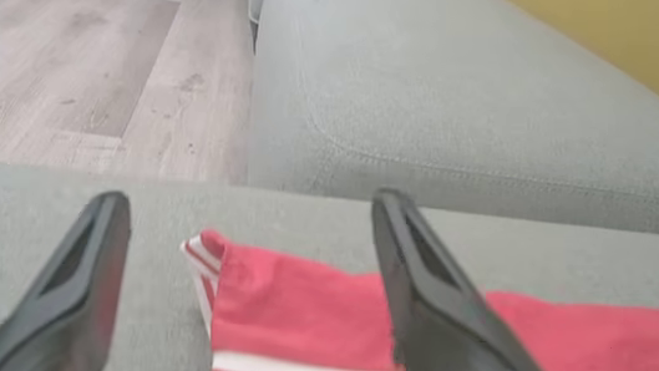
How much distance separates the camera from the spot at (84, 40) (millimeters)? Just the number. 1635
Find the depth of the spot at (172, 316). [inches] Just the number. 10.5
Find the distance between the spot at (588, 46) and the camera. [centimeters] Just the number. 120.5
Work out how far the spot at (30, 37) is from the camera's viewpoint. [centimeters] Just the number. 156.8
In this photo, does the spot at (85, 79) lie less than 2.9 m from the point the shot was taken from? yes
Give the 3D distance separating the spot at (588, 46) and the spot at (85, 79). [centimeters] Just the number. 109.0
